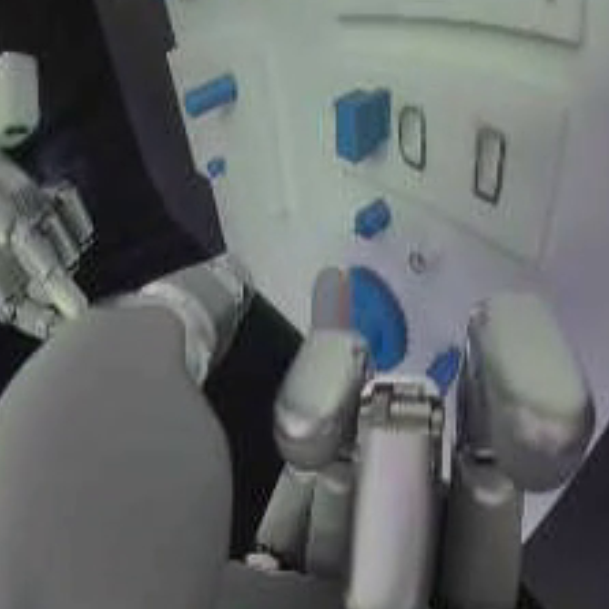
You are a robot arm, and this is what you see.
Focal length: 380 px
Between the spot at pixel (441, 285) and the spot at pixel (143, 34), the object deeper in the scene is the spot at pixel (143, 34).
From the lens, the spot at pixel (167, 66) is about 34.5 cm away.
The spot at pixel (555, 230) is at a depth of 12.0 cm.
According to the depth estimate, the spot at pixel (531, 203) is 12.2 cm from the camera.
